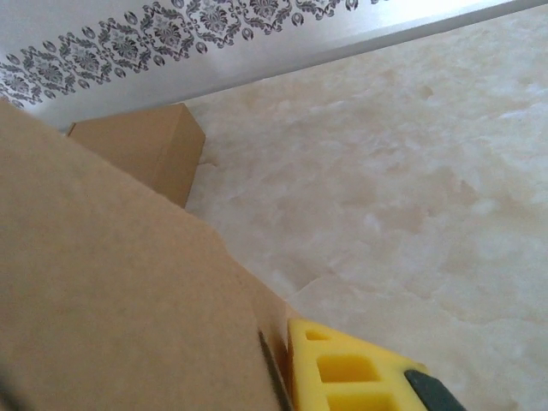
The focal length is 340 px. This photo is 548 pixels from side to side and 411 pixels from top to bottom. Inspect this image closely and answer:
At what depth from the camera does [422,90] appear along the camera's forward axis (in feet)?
1.053

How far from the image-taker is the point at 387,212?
26.8 cm

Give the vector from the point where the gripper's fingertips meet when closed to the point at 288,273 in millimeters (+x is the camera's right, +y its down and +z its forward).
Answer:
(11, 16, 174)

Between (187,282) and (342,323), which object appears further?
(342,323)

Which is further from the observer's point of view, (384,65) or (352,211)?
(384,65)

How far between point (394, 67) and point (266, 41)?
150mm

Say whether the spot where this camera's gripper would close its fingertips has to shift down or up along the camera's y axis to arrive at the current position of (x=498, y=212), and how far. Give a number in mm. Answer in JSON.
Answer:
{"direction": "up", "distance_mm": 33}

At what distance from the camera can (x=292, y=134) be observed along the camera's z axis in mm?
343

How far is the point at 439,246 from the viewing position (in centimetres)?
24.2

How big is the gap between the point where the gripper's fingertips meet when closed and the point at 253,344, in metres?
0.021

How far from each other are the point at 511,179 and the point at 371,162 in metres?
0.106

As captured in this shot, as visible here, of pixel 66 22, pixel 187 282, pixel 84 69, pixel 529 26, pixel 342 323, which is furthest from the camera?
pixel 84 69

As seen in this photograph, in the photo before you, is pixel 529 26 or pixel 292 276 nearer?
pixel 292 276

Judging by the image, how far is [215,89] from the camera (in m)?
0.443

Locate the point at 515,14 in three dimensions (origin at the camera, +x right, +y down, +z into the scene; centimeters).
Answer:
(24.0, -19.4, 33.3)

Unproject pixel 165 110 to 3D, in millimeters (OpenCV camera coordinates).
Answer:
(-111, -102, 344)

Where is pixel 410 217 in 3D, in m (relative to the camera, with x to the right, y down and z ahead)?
(0.105, 0.006, 0.260)

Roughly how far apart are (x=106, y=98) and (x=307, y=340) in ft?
1.635

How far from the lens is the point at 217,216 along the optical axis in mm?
319

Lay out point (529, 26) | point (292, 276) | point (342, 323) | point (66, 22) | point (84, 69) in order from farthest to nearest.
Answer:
1. point (84, 69)
2. point (66, 22)
3. point (529, 26)
4. point (292, 276)
5. point (342, 323)

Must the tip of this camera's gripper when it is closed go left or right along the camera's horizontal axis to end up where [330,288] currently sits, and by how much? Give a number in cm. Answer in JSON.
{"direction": "right", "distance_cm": 4.2}

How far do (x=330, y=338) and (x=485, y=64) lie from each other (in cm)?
34.2

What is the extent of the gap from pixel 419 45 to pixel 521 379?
0.315m

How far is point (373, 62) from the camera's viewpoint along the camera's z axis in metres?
0.361

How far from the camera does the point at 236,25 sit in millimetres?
380

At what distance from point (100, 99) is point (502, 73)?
19.08 inches

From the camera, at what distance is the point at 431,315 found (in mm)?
221
